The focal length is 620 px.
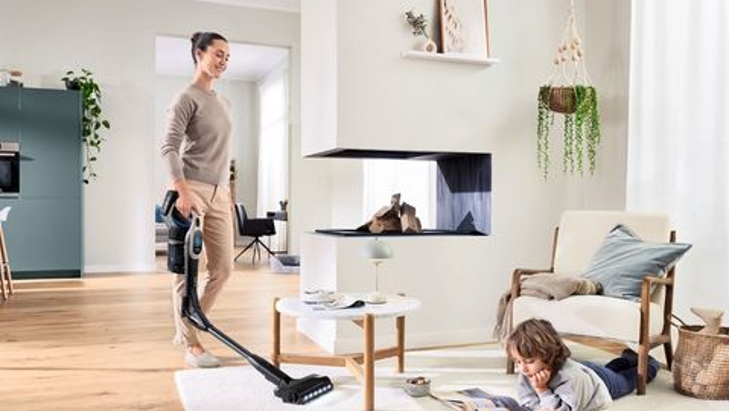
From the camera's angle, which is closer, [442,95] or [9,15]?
[442,95]

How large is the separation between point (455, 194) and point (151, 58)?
4565mm

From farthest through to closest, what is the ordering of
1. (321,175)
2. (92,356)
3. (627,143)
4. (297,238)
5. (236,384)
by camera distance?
(297,238)
(321,175)
(627,143)
(92,356)
(236,384)

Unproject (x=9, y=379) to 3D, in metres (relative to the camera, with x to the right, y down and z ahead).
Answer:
(-1.62, 0.80, 2.80)

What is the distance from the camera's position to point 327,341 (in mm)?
3463

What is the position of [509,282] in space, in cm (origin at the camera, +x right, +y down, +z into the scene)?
(88, 47, 382)

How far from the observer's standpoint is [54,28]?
6730 millimetres

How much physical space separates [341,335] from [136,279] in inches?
145

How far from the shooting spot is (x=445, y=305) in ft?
11.9

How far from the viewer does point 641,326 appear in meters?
2.64

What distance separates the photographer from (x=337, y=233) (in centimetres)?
363

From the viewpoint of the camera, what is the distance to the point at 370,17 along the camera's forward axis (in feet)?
11.5

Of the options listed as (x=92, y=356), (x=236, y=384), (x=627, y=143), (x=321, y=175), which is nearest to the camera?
(x=236, y=384)

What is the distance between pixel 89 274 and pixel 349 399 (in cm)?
509

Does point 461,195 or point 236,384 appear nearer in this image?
point 236,384

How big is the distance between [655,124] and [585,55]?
2.56 ft

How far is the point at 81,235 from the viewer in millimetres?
6411

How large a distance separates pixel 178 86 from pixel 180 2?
13.3 ft

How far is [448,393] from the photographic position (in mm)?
2576

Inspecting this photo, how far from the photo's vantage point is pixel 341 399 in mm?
2543

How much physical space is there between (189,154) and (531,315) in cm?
183

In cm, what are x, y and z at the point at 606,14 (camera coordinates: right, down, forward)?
(151, -120, 397)

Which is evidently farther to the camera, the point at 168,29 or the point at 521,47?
the point at 168,29
